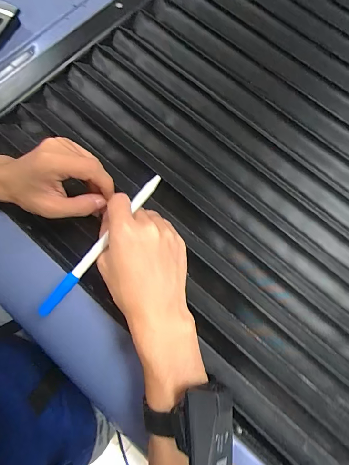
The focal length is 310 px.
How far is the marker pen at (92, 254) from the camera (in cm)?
29.2
